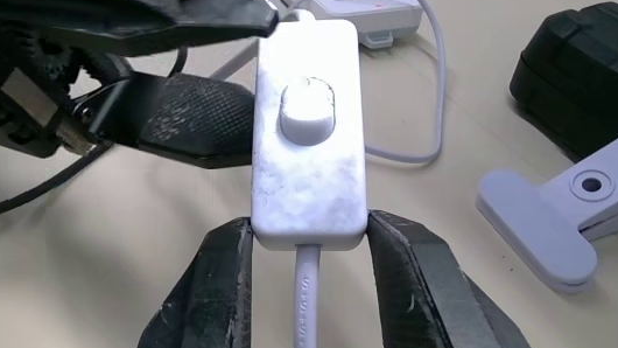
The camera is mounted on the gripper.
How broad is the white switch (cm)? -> About 2.5 centimeters, judging by the image.
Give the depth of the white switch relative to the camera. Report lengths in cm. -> Close to 10.4 centimeters.
